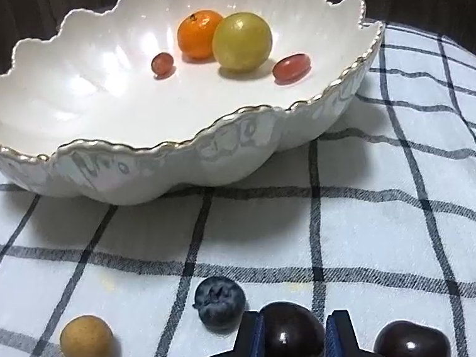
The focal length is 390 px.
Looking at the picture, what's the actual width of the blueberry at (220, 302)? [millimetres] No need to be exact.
21 millimetres
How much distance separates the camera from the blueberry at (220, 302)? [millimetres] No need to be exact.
149 millimetres
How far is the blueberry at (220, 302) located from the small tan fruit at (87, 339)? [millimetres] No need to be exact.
56 millimetres
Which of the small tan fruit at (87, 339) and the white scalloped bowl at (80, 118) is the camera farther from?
the white scalloped bowl
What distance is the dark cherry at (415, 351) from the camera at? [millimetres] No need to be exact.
122 millimetres
